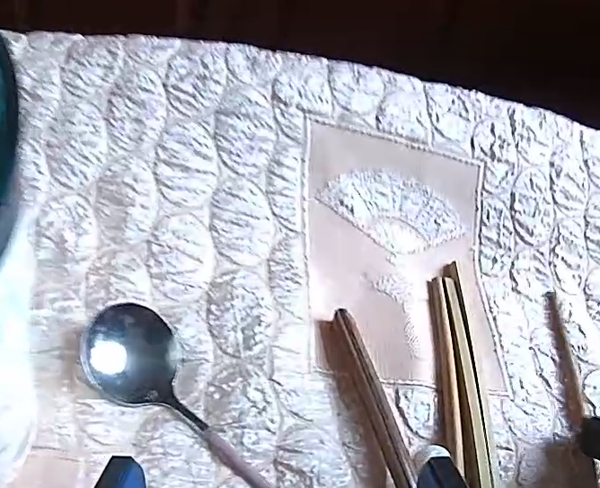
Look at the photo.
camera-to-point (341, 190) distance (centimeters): 28.4
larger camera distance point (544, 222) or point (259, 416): point (544, 222)
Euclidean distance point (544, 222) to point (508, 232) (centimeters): 2.6
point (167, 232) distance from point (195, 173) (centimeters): 3.4
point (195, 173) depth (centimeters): 26.9
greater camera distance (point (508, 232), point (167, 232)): point (508, 232)
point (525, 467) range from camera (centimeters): 22.3
